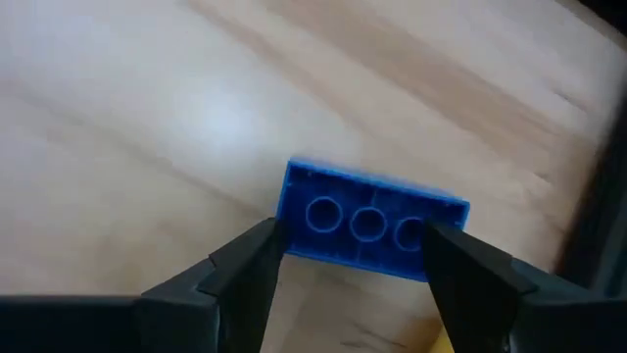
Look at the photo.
alignment move for the blue block near column 372, row 221?
Answer: Needs 8 mm right and 4 mm up to point at the blue block near column 372, row 221.
